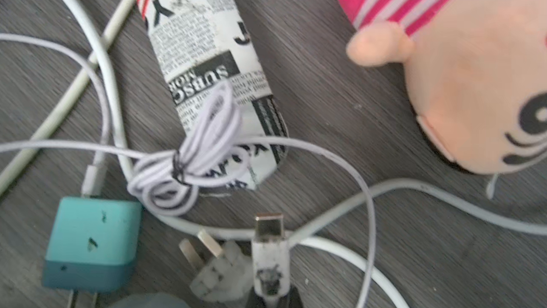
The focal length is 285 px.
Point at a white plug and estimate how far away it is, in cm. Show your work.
Location: (269, 258)
Endpoints: (252, 261), (289, 259)
Apparent size = √((289 − 252)² + (261 − 259)²) = 37 px
Real size ≈ 1.0 cm
Depth = focal length × real size / apparent size = 285 × 1.0 / 37 = 7.7 cm
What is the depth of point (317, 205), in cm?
19.8
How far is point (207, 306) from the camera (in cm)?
17.9
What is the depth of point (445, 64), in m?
0.16
